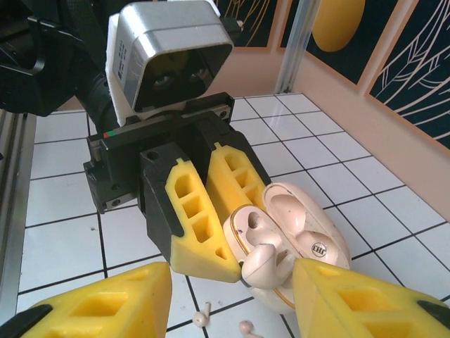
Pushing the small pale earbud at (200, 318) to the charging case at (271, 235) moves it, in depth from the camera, closer
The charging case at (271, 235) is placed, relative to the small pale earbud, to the right in this shot.
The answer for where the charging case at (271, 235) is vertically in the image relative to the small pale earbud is up.
